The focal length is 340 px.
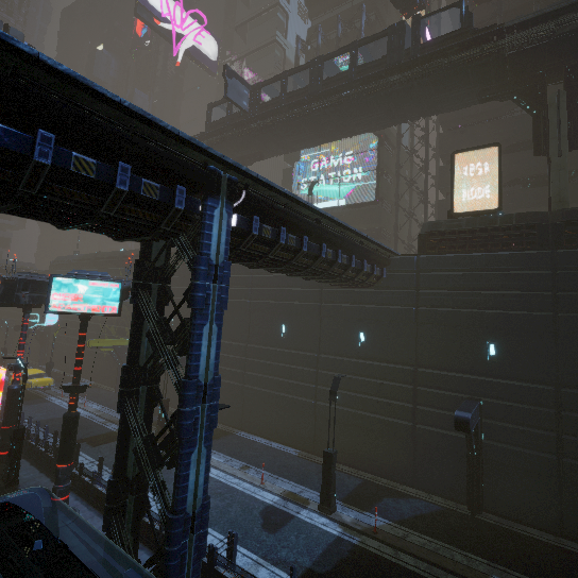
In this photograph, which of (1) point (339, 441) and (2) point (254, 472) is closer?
(2) point (254, 472)

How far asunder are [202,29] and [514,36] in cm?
5093

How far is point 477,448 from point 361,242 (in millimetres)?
10721

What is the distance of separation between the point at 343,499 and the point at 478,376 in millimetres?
8576

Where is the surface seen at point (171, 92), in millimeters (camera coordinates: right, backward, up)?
(-23015, -65857, 38704)

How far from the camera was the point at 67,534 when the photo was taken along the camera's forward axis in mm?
13095

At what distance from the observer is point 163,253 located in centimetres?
1054

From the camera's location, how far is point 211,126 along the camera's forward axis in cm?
3074

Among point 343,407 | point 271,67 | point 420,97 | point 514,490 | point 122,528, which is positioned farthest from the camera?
point 271,67

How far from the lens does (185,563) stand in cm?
834

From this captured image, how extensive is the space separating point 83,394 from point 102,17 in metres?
85.2

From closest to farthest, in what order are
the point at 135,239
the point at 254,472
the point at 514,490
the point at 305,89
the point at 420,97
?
the point at 135,239, the point at 514,490, the point at 254,472, the point at 420,97, the point at 305,89

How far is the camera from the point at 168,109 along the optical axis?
65.4 meters

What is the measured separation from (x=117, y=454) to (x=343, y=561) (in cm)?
861

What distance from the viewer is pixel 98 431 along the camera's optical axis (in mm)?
23057

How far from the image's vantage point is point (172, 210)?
779 cm

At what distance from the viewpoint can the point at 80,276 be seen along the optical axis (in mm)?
13931

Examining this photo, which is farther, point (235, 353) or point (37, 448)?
point (235, 353)

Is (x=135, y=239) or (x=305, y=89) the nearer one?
(x=135, y=239)

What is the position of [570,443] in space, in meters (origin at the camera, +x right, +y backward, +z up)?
(11.65, -13.99, -6.37)

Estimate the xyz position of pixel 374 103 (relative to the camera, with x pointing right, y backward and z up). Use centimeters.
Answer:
(598, -2279, 1294)

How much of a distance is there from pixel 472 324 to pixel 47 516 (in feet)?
64.0

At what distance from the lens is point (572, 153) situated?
22901mm
